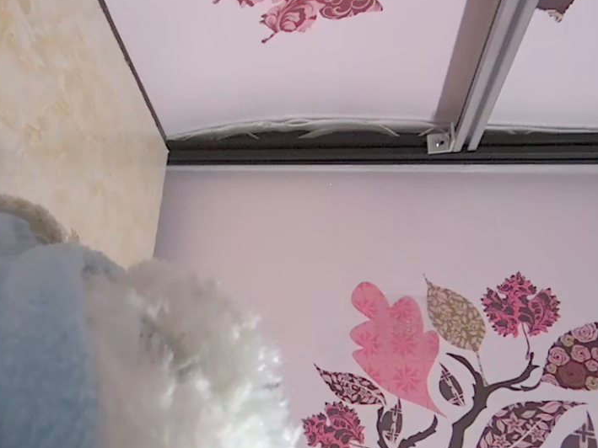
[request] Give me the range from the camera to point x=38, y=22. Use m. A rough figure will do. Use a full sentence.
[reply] The z-distance from the camera to point x=38, y=22 is 0.48 m.
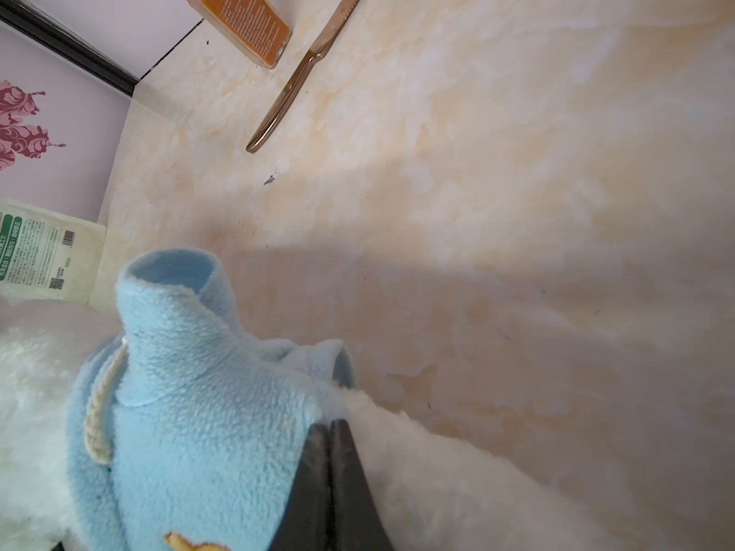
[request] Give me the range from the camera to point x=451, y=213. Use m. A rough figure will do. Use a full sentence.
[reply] The z-distance from the camera to point x=451, y=213 is 0.17 m.
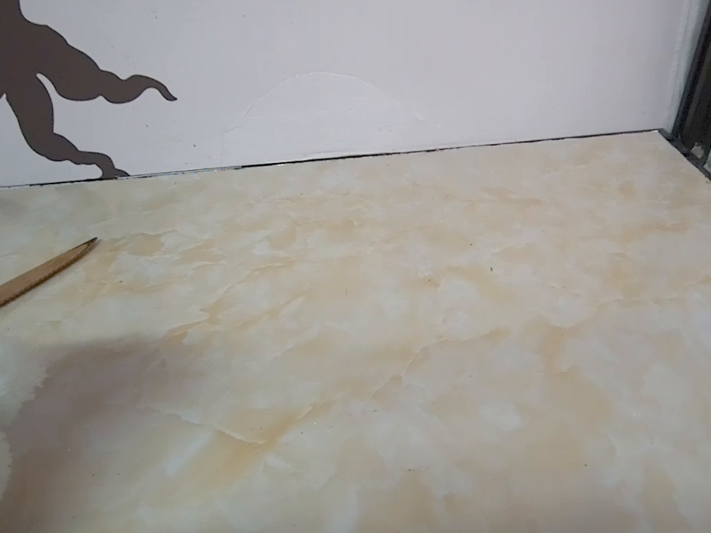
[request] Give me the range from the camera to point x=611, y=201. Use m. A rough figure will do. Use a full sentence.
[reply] The z-distance from the camera to point x=611, y=201 is 0.34 m.
